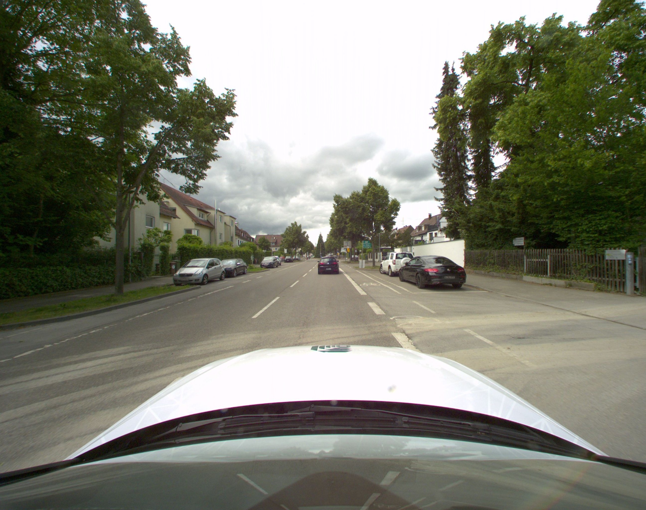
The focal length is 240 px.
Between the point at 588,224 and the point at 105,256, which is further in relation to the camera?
the point at 105,256

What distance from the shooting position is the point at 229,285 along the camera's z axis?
1329 centimetres

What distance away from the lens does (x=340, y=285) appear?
1222 cm

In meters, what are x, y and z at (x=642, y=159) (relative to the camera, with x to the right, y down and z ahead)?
(8.35, -2.47, 6.42)

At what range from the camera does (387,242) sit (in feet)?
130

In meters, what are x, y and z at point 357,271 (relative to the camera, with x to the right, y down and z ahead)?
(2.77, 1.62, 22.36)

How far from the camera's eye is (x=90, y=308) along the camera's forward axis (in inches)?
285

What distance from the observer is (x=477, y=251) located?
14.7 m

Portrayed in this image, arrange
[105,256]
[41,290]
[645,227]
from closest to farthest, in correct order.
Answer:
[645,227], [41,290], [105,256]

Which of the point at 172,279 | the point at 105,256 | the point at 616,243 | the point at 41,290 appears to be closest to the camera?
the point at 616,243

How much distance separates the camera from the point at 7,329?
18.3 ft

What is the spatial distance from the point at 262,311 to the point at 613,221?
12282 millimetres

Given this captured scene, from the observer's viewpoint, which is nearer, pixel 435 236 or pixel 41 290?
pixel 41 290

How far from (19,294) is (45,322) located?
576cm

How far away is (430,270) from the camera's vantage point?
975 cm

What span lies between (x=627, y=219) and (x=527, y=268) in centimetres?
347

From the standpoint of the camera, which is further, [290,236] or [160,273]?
[290,236]

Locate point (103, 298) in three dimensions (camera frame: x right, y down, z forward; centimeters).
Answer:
(-830, 164, 896)

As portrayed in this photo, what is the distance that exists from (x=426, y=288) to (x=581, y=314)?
489 centimetres

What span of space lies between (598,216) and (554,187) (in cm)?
161

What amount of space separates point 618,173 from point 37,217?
22.0m

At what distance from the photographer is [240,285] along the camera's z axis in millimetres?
13131

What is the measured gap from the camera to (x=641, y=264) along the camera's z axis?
284 inches
